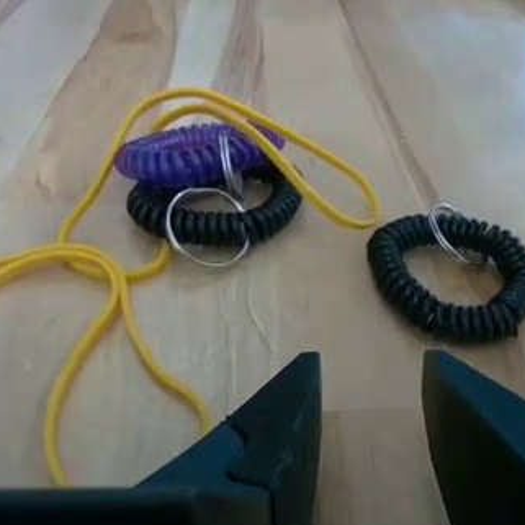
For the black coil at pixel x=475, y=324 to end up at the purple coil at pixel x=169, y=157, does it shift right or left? left
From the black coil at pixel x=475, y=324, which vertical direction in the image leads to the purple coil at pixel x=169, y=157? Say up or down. up
